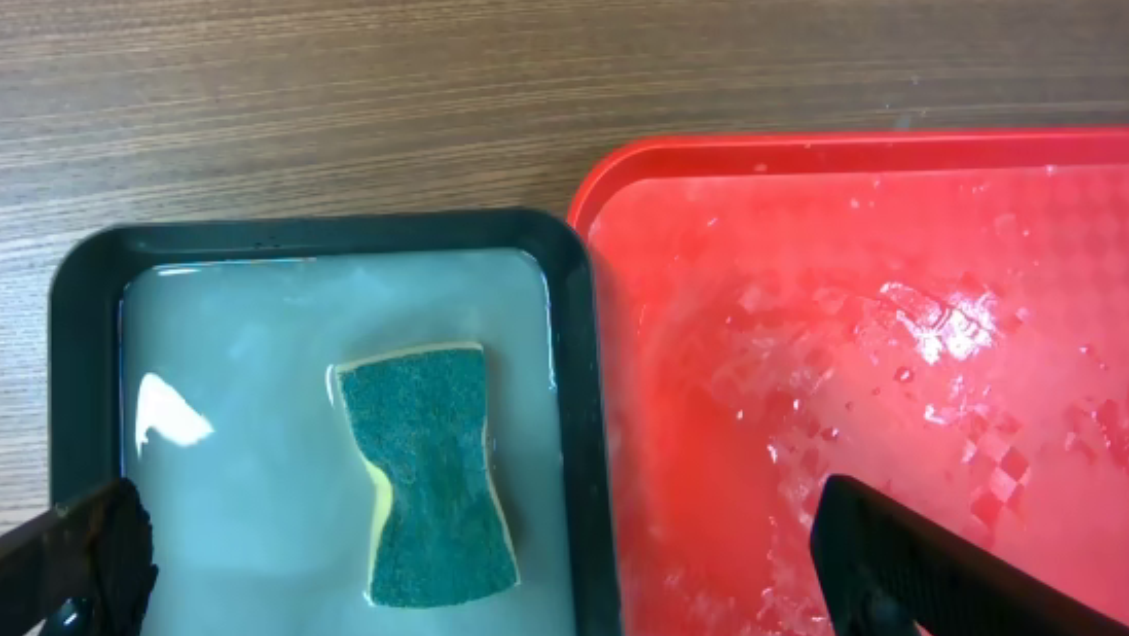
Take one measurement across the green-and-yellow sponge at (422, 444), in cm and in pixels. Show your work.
True size ≈ 8.9 cm
Edge pixels: (408, 353), (448, 603)
Size in the image = sqrt((448 - 408)^2 + (603 - 353)^2) = 253 px
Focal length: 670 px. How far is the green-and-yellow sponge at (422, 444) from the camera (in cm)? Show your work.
Distance = focal length * true size / size in the image = 670 * 8.9 / 253 = 23.6 cm
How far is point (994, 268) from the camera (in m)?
0.308
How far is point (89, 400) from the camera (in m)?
0.230
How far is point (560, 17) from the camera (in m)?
0.301
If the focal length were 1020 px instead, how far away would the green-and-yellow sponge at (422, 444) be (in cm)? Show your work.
Distance = focal length * true size / size in the image = 1020 * 8.9 / 253 = 35.9 cm
